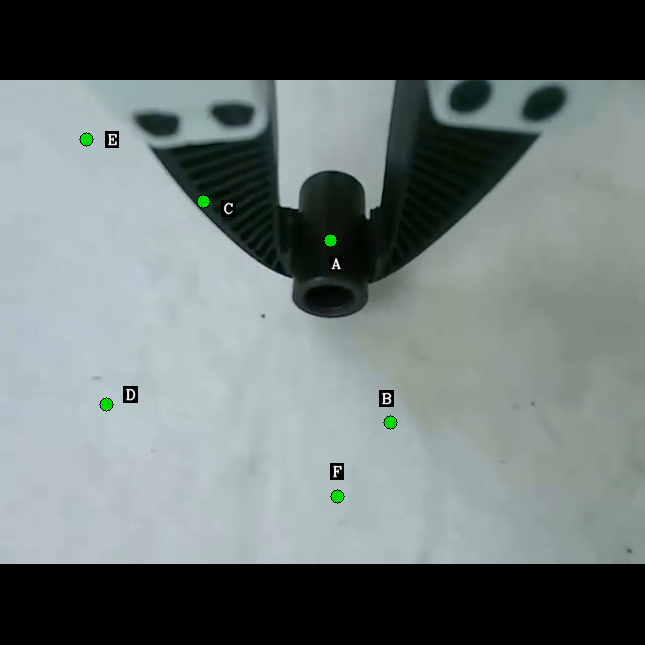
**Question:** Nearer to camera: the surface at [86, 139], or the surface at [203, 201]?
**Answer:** the surface at [203, 201]

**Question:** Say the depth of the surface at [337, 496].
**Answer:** 124 mm

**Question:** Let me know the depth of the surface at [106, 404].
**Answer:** 140 mm

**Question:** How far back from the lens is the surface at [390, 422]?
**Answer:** 131 mm

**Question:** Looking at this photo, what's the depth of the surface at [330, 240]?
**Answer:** 120 mm

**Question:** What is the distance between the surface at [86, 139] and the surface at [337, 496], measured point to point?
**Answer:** 160 mm

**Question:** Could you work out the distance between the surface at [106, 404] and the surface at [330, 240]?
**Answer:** 85 mm

